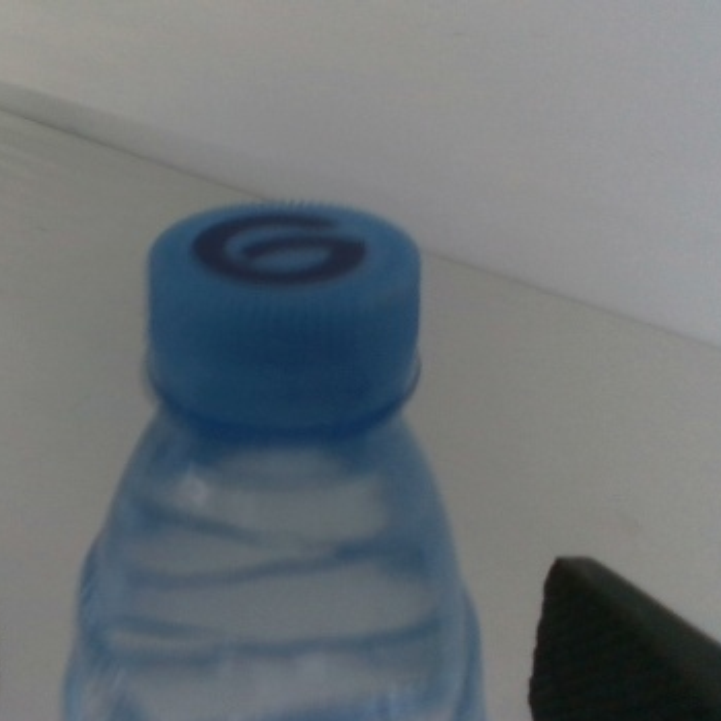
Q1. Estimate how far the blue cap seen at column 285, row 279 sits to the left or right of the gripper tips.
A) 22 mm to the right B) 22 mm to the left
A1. A

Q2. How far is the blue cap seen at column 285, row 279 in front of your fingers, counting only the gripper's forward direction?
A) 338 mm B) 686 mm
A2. A

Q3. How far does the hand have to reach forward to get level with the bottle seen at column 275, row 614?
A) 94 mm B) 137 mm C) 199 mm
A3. B

